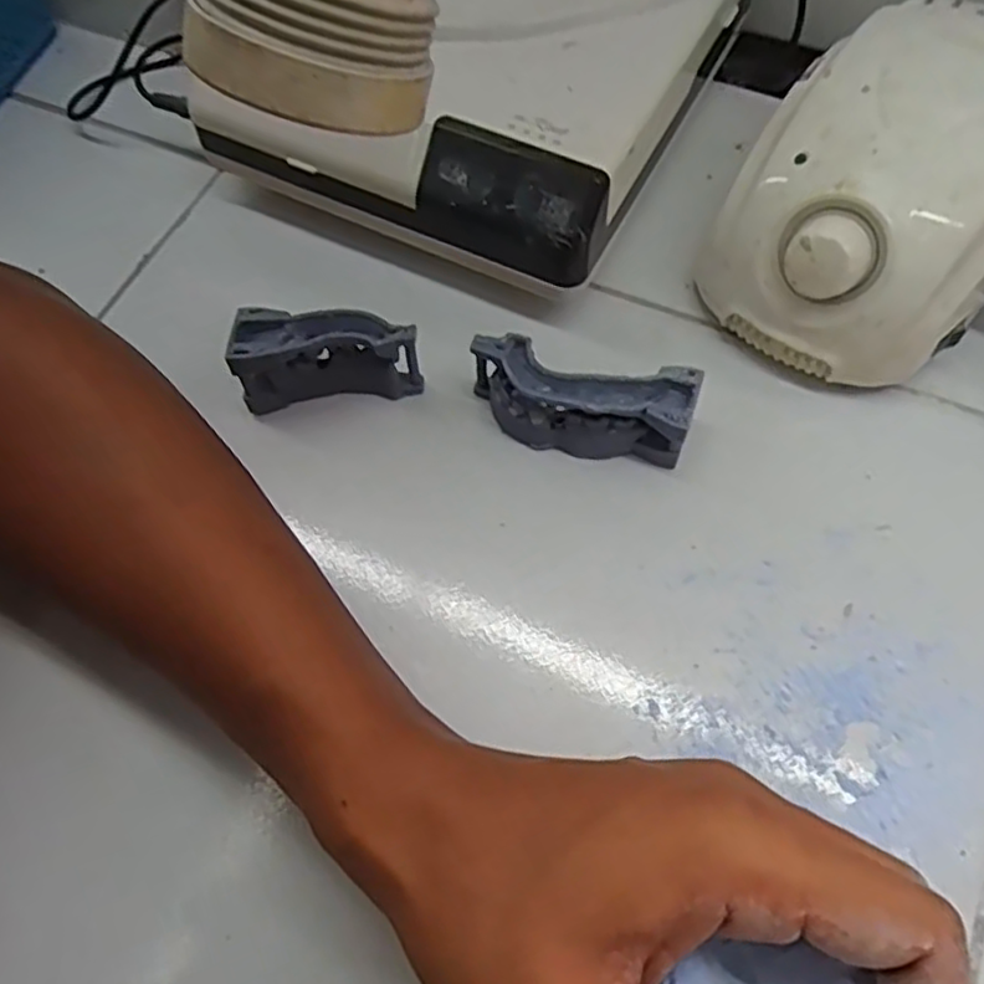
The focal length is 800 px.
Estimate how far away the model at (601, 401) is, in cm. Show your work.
Edge pixels: (476, 380), (691, 423)
Physical span ≈ 8.7 cm
Span in the image = √((691 − 476)² + (423 − 380)²) = 219 px
Distance = focal length × physical span / span in the image = 800 × 8.7 / 219 = 31.8 cm
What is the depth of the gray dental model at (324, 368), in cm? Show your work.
Edge pixels: (225, 359), (416, 338)
Physical span ≈ 7.8 cm
Span in the image = √((416 − 225)² + (359 − 338)²) = 192 px
Distance = focal length × physical span / span in the image = 800 × 7.8 / 192 = 32.5 cm
